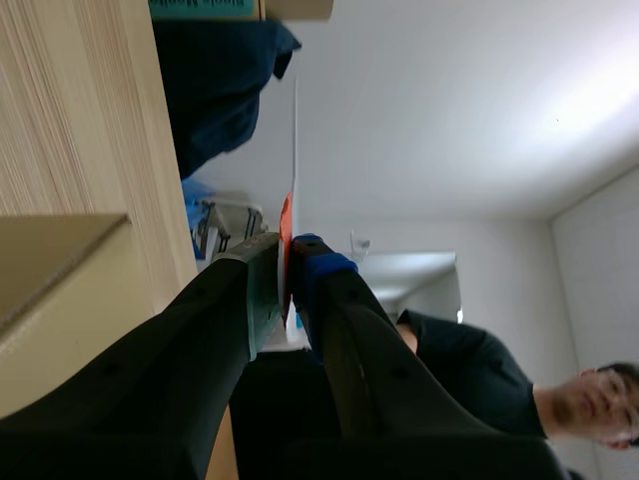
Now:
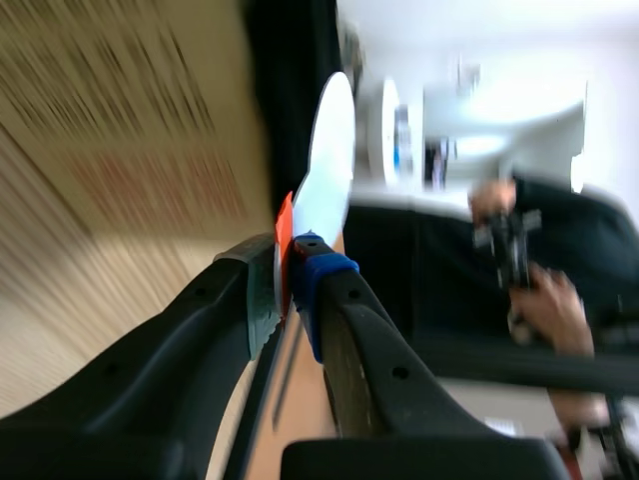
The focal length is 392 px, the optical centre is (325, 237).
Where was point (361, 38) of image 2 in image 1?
[264, 213]
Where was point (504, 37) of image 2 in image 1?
[386, 216]
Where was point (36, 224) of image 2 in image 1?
out of view
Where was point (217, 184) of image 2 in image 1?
out of view
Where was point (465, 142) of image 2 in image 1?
hidden
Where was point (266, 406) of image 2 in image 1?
out of view
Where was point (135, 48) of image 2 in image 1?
out of view
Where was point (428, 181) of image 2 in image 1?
hidden
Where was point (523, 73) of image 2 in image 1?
[405, 245]
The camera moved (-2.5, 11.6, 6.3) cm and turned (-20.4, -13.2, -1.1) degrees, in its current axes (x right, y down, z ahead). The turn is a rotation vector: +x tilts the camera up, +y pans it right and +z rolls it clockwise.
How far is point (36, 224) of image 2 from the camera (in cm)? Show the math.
In image 1: out of view, so can't triangulate
Depth ≈ 15.9 cm
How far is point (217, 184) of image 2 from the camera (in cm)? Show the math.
In image 1: out of view, so can't triangulate
Depth ≈ 13.4 cm
